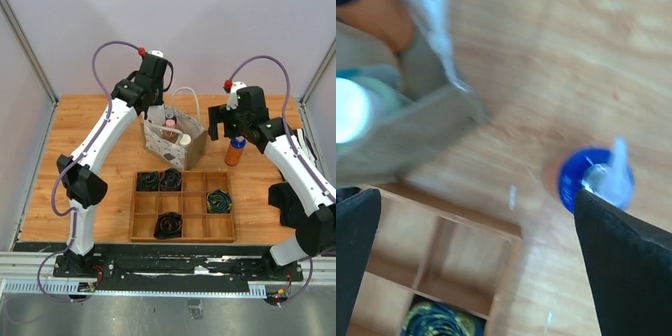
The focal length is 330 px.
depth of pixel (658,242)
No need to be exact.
9 cm
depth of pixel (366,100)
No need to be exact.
23 cm
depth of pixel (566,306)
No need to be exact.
38 cm
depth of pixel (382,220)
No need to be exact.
38 cm
